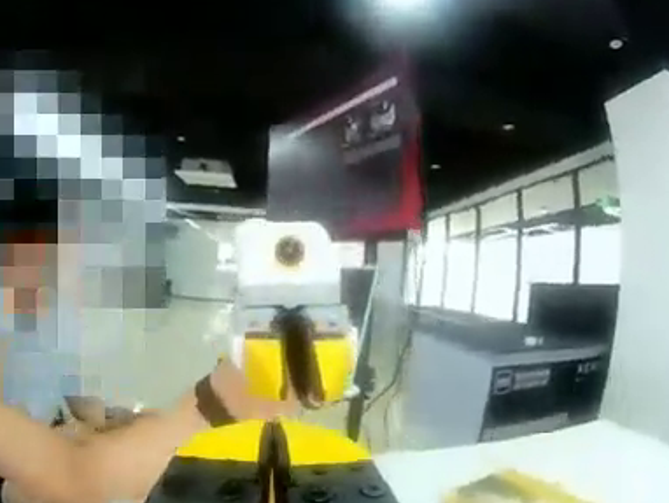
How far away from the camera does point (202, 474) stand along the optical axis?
70 mm

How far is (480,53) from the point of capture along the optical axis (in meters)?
2.051

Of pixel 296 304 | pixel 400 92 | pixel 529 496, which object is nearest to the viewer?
pixel 296 304

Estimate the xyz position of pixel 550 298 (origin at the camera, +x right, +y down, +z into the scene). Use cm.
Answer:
(209.8, 45.4, 308.7)

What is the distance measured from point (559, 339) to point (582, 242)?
1212mm

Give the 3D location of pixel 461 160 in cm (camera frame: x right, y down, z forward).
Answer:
(144.9, -99.6, 388.3)

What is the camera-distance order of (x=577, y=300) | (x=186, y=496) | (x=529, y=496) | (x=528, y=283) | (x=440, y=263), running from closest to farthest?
1. (x=186, y=496)
2. (x=529, y=496)
3. (x=577, y=300)
4. (x=528, y=283)
5. (x=440, y=263)

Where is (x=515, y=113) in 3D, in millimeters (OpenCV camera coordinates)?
(1541, -1108, 2637)

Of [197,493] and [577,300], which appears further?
[577,300]

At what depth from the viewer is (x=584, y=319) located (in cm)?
259.7

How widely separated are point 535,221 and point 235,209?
383.1 cm

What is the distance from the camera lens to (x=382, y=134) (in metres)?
0.645

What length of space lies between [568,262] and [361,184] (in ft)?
11.015

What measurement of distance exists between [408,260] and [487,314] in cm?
163.0

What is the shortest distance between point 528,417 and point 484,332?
972 millimetres

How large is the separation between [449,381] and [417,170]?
6.754 ft

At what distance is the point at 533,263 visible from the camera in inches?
143.25

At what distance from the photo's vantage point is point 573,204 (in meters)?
3.118

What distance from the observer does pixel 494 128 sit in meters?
2.929

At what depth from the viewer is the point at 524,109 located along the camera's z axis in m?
2.583

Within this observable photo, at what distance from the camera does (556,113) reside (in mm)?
2541

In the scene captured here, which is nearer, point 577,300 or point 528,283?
point 577,300
